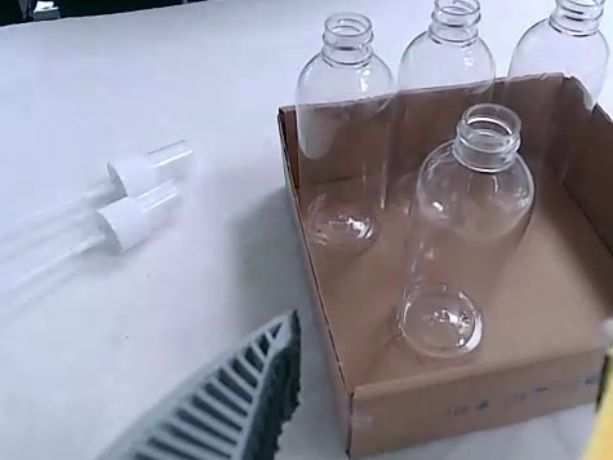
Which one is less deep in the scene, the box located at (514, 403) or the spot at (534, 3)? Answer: Looks like the box located at (514, 403).
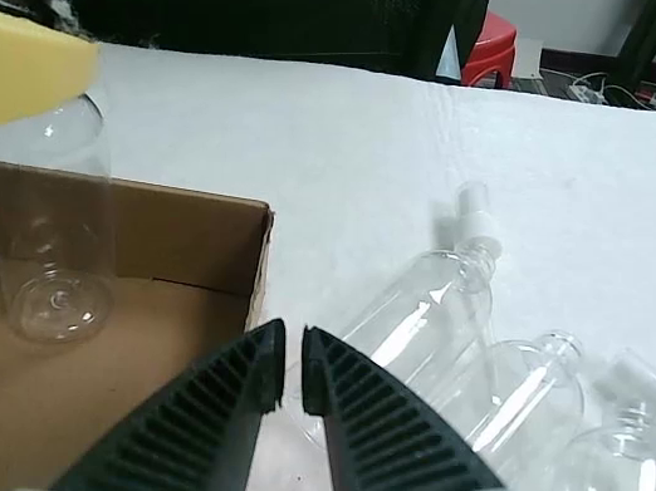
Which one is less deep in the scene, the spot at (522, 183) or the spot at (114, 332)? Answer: Looks like the spot at (114, 332).
